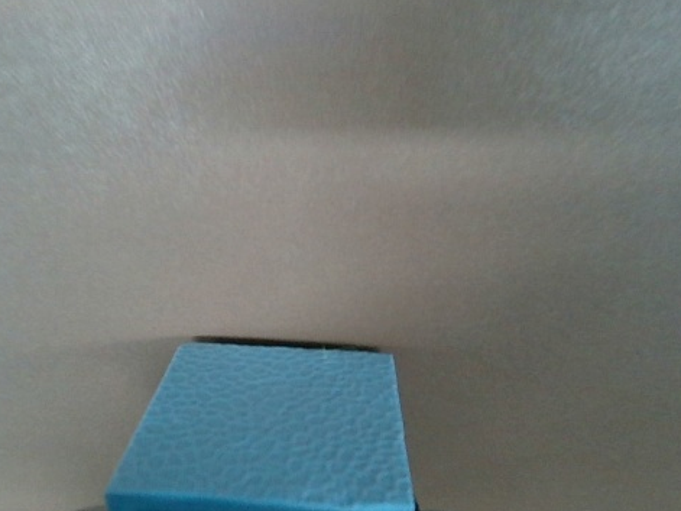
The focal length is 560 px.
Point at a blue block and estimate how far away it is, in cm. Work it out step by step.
Pixel: (260, 497)
Edges: (109, 487), (411, 487)
Span in the image = 411 - 109 = 302 px
Real span ≈ 6.0 cm
Depth = focal length × real span / span in the image = 560 × 6.0 / 302 = 11.1 cm
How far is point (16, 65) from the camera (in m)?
0.130
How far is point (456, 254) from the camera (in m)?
0.142
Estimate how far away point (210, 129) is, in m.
0.133
